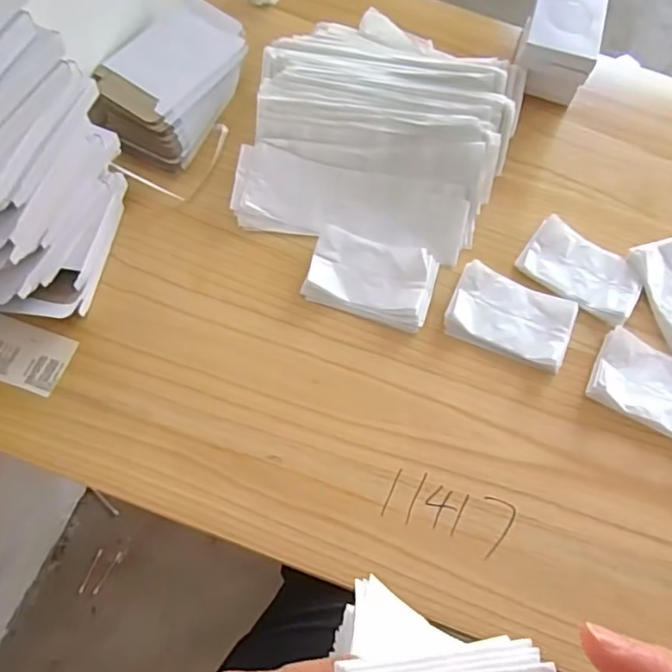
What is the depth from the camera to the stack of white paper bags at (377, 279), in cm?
62.3
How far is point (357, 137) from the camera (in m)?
0.649
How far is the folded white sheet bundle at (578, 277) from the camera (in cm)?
64.7
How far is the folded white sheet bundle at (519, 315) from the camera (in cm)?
62.1
